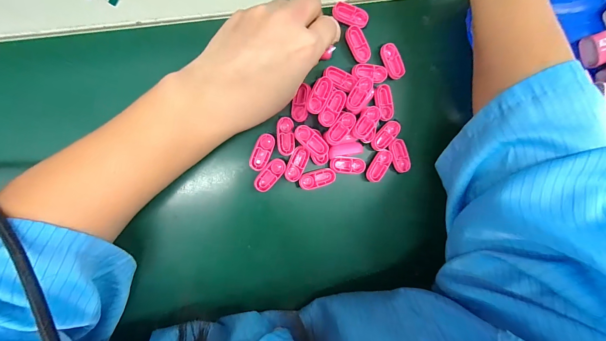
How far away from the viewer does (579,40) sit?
301mm

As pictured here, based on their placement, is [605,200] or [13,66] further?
[13,66]

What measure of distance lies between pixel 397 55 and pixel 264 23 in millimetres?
145

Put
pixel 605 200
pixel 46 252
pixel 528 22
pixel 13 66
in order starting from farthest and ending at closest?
pixel 13 66, pixel 528 22, pixel 605 200, pixel 46 252

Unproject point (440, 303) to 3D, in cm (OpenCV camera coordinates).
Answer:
(10.3, 9.9, 19.9)

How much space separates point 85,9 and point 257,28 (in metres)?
0.15

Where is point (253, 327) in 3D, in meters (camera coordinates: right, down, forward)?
(-0.038, 0.121, 0.205)

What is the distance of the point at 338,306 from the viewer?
234 mm

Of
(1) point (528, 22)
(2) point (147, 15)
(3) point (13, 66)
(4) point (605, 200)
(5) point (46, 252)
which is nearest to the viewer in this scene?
(5) point (46, 252)

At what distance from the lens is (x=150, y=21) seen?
8.75 inches

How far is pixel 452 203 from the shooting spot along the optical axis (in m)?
0.24

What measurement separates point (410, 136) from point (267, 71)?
19.1cm

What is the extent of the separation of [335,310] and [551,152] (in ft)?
0.66

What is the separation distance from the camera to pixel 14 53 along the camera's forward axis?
26.1 centimetres

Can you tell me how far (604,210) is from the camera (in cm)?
16.6

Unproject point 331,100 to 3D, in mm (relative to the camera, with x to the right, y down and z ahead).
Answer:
(25, -62, 236)

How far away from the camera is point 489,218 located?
20.0 centimetres

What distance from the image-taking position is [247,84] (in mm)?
173

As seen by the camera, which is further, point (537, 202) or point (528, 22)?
point (528, 22)

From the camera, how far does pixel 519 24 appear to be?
0.659 ft

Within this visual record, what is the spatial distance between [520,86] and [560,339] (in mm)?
162

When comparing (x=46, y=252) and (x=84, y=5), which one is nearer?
(x=46, y=252)

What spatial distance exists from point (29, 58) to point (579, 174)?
484mm
